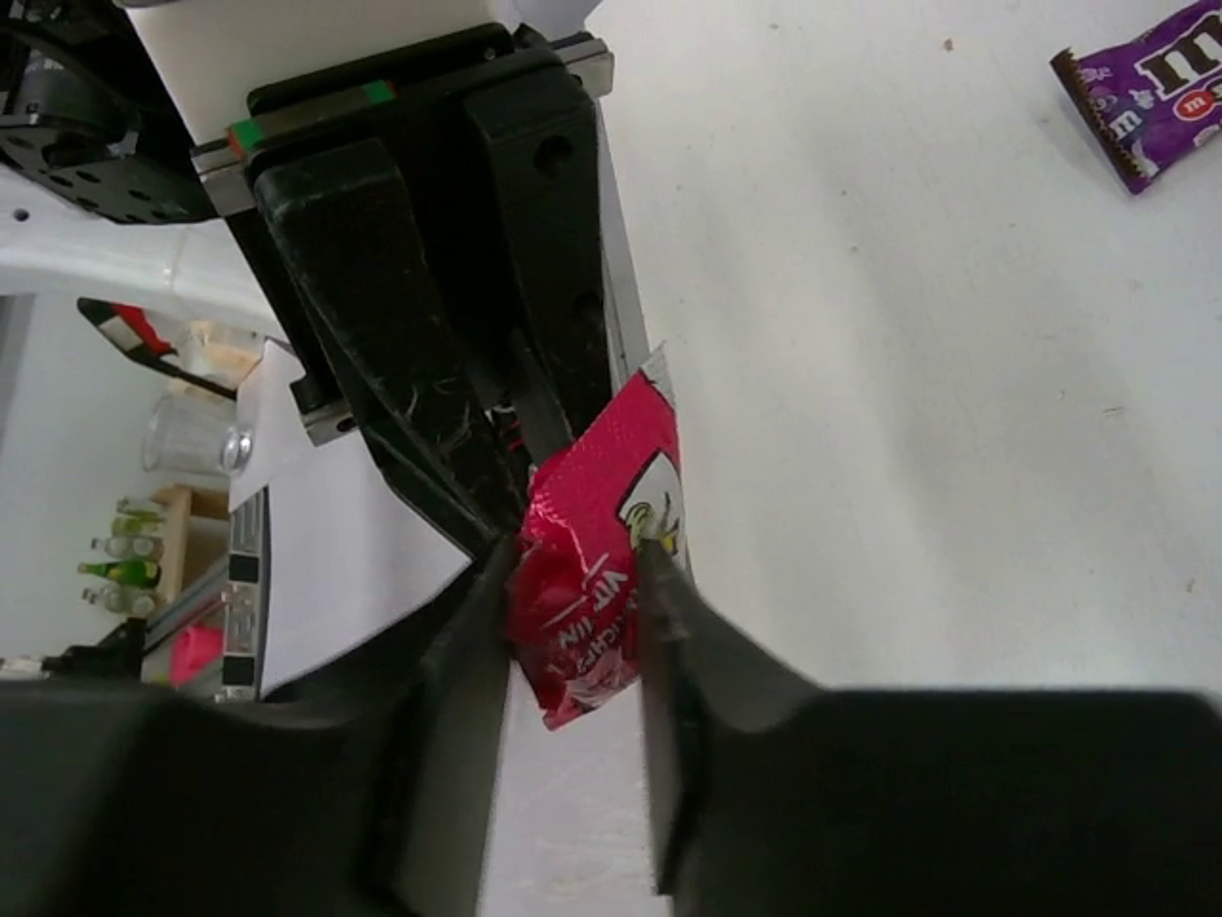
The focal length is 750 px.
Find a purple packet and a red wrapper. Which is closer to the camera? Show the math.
Purple packet: pixel (1148, 94), depth ≈ 27.4 cm
Red wrapper: pixel (604, 495), depth ≈ 14.3 cm
Depths: 14.3 < 27.4
Answer: red wrapper
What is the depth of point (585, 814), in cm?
41.1
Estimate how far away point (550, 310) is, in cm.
15.4
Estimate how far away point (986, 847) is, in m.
0.030
